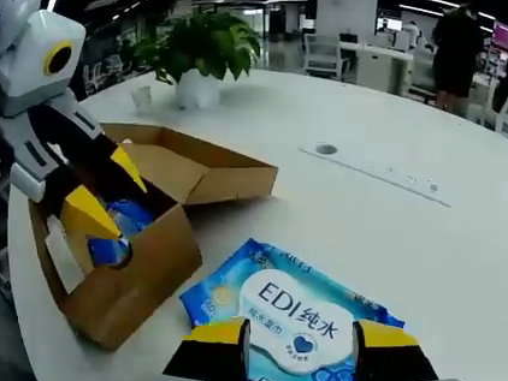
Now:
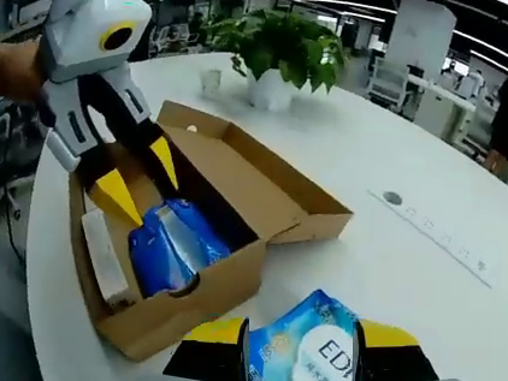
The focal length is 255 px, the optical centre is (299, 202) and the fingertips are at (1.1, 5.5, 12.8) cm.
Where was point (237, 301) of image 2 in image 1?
[183, 271]
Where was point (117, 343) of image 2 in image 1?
[88, 330]
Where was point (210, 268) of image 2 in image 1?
[137, 237]
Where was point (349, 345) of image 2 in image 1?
[289, 284]
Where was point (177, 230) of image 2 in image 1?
[123, 223]
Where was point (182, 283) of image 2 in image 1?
[121, 258]
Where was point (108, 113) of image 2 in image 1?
[61, 140]
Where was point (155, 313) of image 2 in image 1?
[104, 287]
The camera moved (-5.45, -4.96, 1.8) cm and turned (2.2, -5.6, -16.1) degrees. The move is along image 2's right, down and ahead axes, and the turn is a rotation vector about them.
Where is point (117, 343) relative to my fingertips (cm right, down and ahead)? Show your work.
Match in image 1: (88, 330)
Lens distortion: too large to triangulate
Estimated depth ≈ 13.5 cm
Right of the camera ≈ -13.9 cm
Down from the camera ≈ 10.8 cm
From the fingertips = (right, down, depth) - fingertips = (-13.9, 10.8, 13.5) - (1.1, 5.5, 12.8) = (-15.0, 5.3, 0.7) cm
Between the fingers? no
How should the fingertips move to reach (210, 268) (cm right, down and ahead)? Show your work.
Match in image 1: (137, 237)
Lens distortion: too large to triangulate
Estimated depth ≈ 17.6 cm
Right of the camera ≈ -6.6 cm
Down from the camera ≈ 4.9 cm
From the fingertips = (right, down, depth) - fingertips = (-6.6, 4.9, 17.6) - (1.1, 5.5, 12.8) = (-7.7, -0.6, 4.8) cm
Between the fingers? no
